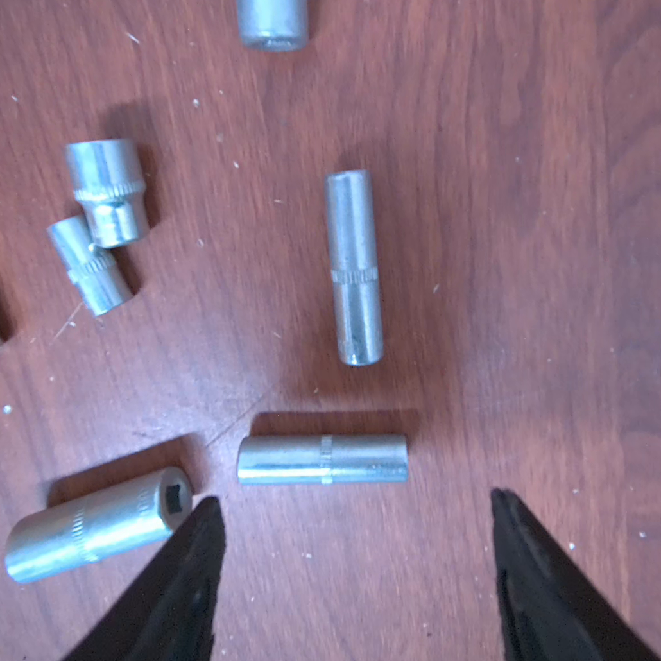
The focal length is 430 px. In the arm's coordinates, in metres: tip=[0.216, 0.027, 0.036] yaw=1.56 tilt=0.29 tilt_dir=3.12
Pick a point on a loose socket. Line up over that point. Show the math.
Loose socket: pixel (321, 459)
Going straight down, the gripper lands at: (369, 470)
Offset right in the image ≈ -0.013 m
Offset up in the image ≈ 0.002 m
Image right, in the arm's axes = (cos(yaw), sin(yaw)) = (cos(1.56), sin(1.56)) = (0.011, 1.000)
Image up, in the arm's axes = (-sin(yaw), cos(yaw)) = (-1.000, 0.011)
Move = offset right × image right + offset up × image up = -0.013 × (0.011, 1.000) + 0.002 × (-1.000, 0.011) = (-0.002, -0.013) m
Target = tip + move = (0.216, 0.027) + (-0.002, -0.013) = (0.214, 0.014) m
Distance to move = √((-0.002)² + (-0.013)²) = 0.013 m
Lined up to begin with (within 0.02 m)? 0.013 < 0.02, so yes
